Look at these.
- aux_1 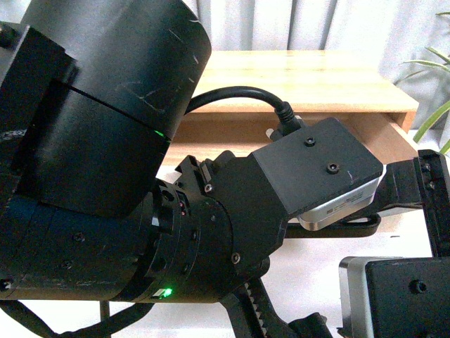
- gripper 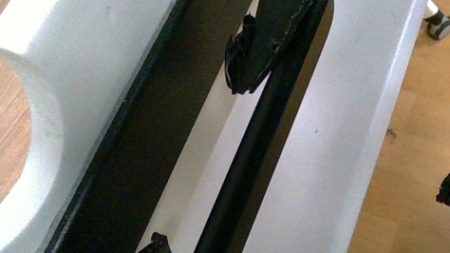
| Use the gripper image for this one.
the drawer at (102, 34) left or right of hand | left |
